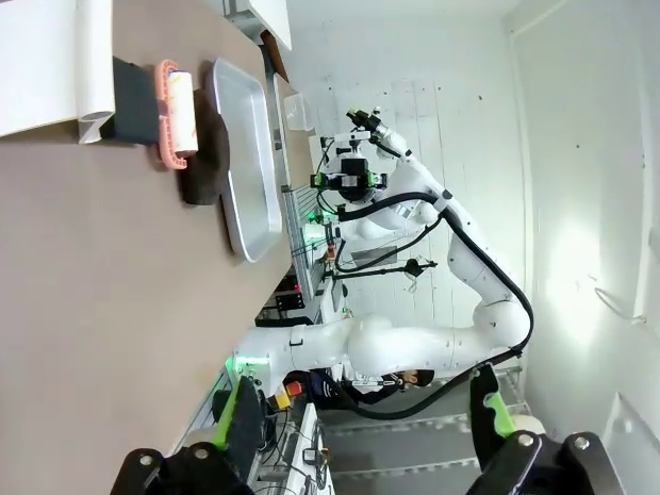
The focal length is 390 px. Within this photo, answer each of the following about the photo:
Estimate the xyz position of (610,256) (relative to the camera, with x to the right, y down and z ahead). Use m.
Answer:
(1.798, 0.045, 2.019)

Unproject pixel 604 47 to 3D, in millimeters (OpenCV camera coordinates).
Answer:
(1654, -1225, 1686)

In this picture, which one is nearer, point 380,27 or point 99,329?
point 99,329

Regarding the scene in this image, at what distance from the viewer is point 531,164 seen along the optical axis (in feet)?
9.829

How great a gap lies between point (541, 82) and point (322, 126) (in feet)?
6.272

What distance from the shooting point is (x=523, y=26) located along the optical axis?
2587 millimetres

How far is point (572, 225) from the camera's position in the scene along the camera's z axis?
2475 mm

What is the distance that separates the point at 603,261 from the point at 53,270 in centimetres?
274.9

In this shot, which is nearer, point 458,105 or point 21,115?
point 21,115

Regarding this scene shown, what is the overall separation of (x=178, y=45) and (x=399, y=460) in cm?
323.4

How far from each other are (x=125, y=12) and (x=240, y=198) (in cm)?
38.8

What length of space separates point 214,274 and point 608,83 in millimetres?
2438

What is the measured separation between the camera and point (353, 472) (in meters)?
2.788

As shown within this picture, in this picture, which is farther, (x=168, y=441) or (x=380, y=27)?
(x=380, y=27)

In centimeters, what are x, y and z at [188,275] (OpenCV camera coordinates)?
(-18.1, 3.5, 47.3)

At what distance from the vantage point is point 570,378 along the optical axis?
256.9 centimetres

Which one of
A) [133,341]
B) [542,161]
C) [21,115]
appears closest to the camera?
[21,115]

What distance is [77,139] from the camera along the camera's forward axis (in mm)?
282

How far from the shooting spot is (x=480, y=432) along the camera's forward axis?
0.103 metres

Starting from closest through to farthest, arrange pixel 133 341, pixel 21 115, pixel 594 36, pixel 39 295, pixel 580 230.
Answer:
1. pixel 21 115
2. pixel 39 295
3. pixel 133 341
4. pixel 594 36
5. pixel 580 230

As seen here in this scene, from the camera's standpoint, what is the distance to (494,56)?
2933 mm

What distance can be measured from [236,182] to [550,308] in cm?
310.3

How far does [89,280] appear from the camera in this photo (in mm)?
290
